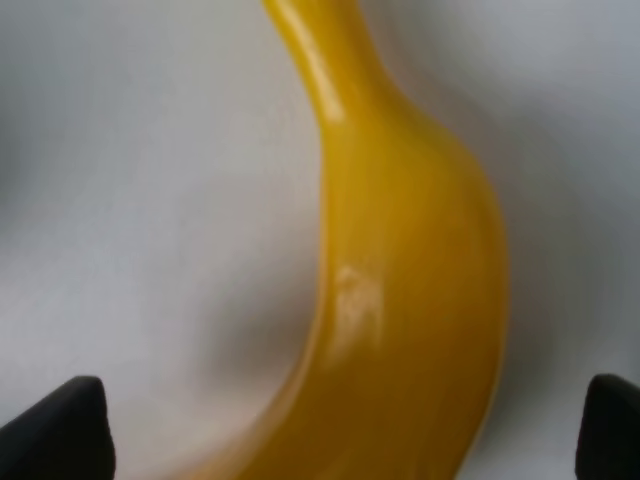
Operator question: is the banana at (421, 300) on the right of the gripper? Yep
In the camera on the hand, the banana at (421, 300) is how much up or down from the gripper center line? 2.1 centimetres up
